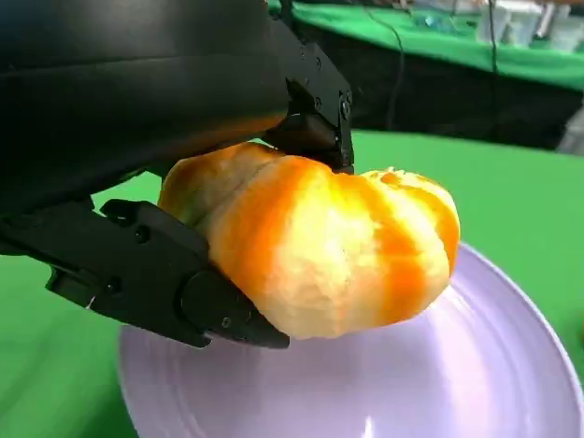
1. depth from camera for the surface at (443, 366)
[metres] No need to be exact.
0.17 metres
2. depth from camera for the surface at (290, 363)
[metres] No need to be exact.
0.17 metres
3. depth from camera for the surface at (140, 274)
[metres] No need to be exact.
0.08 metres
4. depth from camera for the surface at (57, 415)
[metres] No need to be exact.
0.15 metres
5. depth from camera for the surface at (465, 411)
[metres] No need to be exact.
0.16 metres
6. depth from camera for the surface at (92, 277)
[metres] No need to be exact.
0.08 metres
